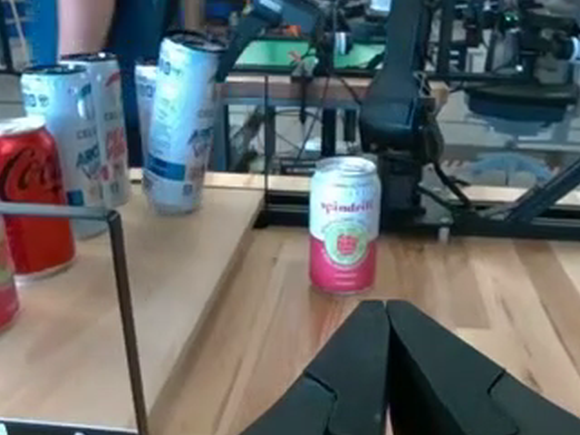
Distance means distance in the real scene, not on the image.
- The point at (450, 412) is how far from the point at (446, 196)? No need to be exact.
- They're about 69 cm apart.
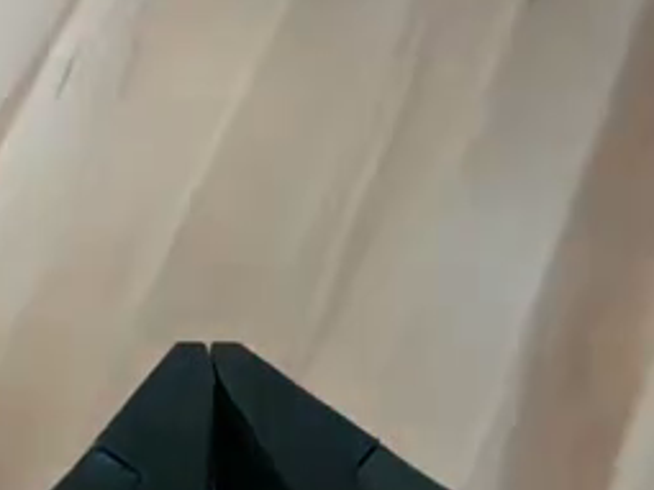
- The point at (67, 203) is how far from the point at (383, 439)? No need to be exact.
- They're about 15 cm apart.
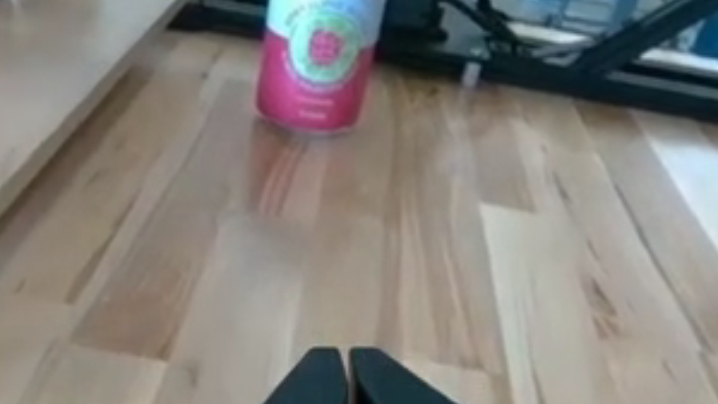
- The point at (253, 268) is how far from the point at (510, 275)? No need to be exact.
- They're about 13 cm apart.
